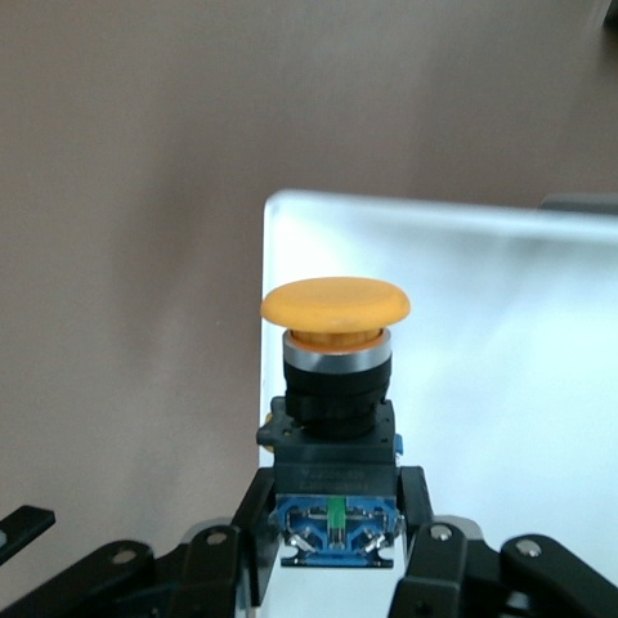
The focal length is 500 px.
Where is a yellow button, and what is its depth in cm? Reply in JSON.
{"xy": [350, 308], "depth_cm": 13.2}
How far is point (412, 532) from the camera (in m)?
0.12
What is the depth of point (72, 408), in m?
0.48
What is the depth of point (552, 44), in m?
0.39
